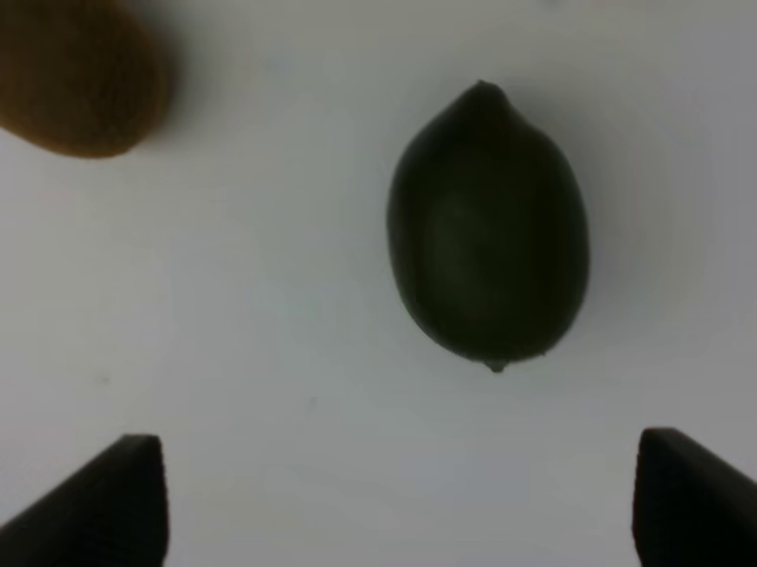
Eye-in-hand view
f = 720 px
Input: To approach the kiwi from the side away from the green fruit seen at column 487, row 226, do I come in from the left or right, in the camera view?
Output: left
Input: If you rotated the image a half turn, which side of the kiwi would the green fruit seen at column 487, row 226 be on, right or left?
Output: left
Input: If you spun the picture half a turn, which of the green fruit seen at column 487, row 226 or the kiwi would sit lower in the frame?
Output: the kiwi
